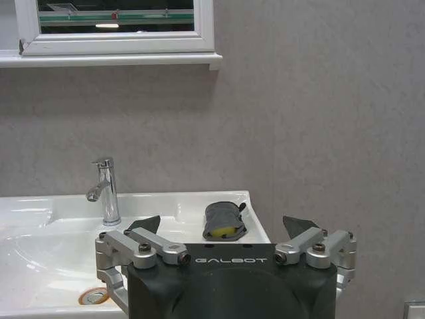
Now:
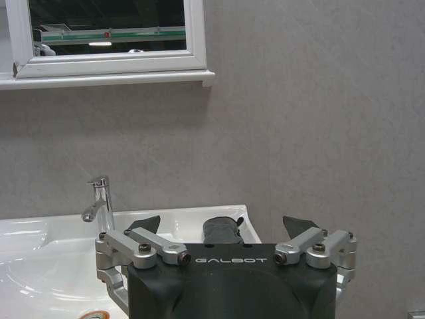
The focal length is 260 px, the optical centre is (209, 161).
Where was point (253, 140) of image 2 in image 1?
[258, 126]
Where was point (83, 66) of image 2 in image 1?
[89, 45]
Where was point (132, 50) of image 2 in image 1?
[139, 31]
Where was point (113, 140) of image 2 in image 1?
[118, 122]
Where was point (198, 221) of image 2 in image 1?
[200, 205]
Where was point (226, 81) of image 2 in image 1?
[234, 65]
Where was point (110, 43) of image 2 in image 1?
[117, 25]
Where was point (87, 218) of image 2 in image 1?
[91, 197]
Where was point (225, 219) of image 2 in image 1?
[227, 204]
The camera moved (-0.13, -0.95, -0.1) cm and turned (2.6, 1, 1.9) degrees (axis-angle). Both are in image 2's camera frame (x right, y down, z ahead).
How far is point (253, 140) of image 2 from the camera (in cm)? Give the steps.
Match in image 1: (258, 126)
Lens distortion: small
Without the rotation = (258, 126) rotated by (-2.6, -1, -1.9) degrees = (252, 137)
Shift in y = 137 - 140 = -3 px, too small to triangulate
Depth by eye ≈ 79.8 cm
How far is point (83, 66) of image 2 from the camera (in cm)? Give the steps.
Match in image 1: (89, 45)
Lens distortion: small
Without the rotation = (89, 45) rotated by (-2.6, -1, -1.9) degrees = (82, 62)
Shift in y = 62 - 66 = -4 px, too small to triangulate
Depth by eye ≈ 64.3 cm
